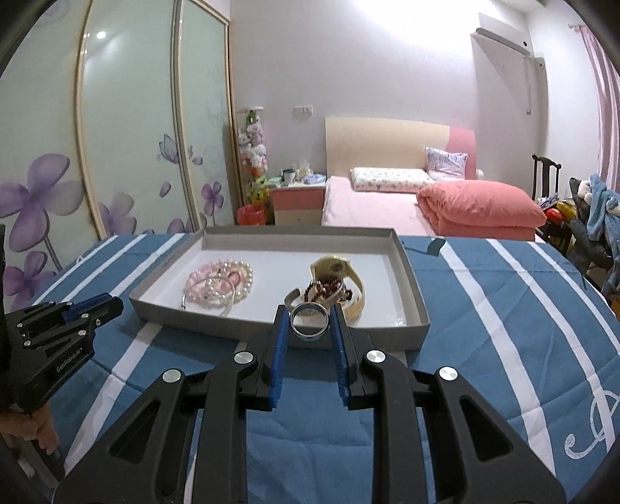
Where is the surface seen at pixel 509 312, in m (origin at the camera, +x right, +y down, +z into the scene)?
(0.246, 0.075, 0.210)

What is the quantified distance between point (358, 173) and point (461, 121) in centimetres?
125.4

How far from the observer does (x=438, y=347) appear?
192 mm

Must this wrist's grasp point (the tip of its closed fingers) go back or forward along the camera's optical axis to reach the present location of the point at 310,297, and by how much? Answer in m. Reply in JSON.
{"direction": "forward", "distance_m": 0.117}

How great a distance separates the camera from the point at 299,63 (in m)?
1.691

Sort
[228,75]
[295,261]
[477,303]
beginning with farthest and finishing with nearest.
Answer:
[228,75] → [295,261] → [477,303]

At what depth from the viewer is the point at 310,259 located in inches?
13.76

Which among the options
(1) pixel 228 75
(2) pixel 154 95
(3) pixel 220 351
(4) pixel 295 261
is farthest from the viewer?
(1) pixel 228 75

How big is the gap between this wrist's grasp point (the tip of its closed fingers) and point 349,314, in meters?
0.108

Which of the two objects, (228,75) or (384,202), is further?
(228,75)

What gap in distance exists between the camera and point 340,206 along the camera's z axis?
1462mm

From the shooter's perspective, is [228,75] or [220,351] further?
[228,75]

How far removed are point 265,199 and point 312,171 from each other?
516 mm

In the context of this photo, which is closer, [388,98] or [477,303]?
[477,303]

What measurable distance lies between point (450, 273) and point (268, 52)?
240.8cm

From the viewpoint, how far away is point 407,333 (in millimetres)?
183

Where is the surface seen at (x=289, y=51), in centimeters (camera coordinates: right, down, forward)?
(-18.6, -185.2, 163.2)

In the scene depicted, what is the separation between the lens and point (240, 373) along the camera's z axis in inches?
2.73

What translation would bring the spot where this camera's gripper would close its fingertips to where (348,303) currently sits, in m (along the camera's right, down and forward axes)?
(0.037, 0.014, 0.096)

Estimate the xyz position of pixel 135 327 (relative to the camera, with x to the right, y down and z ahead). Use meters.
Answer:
(-0.213, 0.093, 0.225)

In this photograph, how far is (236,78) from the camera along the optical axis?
178.8cm

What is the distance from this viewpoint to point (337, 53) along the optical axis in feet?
5.268

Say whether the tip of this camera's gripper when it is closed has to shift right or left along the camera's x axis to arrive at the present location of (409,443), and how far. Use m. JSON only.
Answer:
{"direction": "right", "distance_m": 0.023}

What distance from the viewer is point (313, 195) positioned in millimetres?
1915

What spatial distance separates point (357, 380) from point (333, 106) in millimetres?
2251

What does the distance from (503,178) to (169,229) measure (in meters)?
3.101

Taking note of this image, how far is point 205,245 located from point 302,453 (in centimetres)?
35.9
